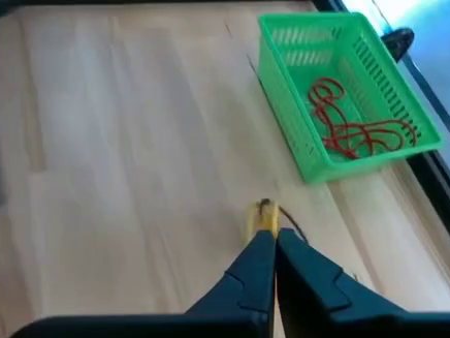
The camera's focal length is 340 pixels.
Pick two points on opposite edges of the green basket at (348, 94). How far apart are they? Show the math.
Physical size: about 11.6 cm
Opposite edges: (275, 115), (395, 61)
Size in the image = sqrt((395 - 275)^2 + (115 - 61)^2) = 132 px
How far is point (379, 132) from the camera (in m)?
0.31
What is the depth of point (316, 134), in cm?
23.6
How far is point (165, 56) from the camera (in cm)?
31.0
